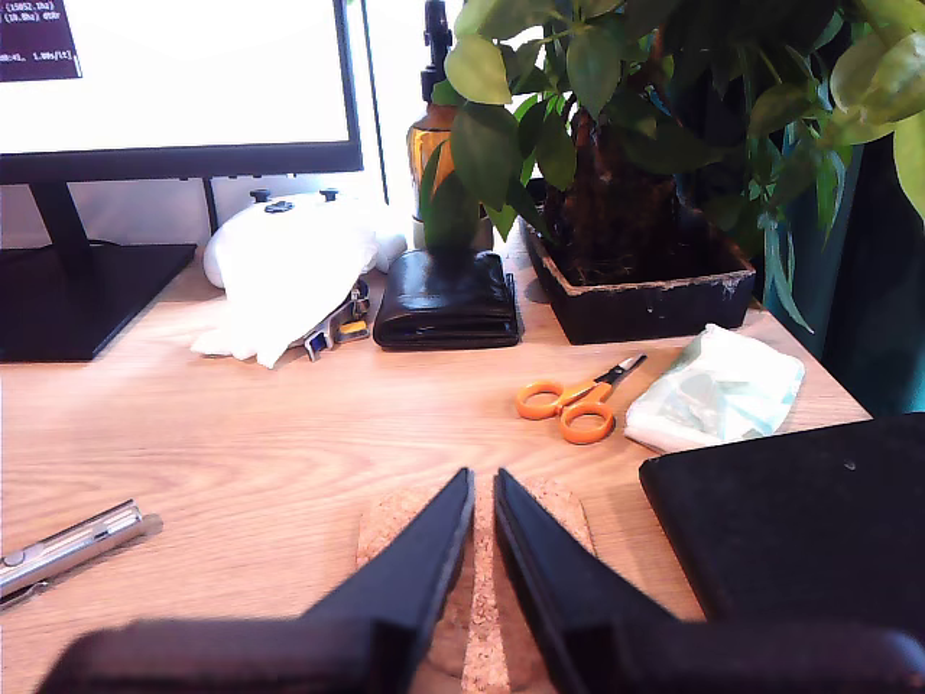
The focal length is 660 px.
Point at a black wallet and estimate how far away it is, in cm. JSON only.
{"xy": [444, 302], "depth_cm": 43.0}
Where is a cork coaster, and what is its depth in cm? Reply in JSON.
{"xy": [483, 649], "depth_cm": 24.1}
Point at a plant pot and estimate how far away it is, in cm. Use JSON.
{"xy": [675, 307], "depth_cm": 41.0}
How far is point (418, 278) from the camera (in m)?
0.462
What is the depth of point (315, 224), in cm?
45.5
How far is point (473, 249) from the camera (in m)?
0.495
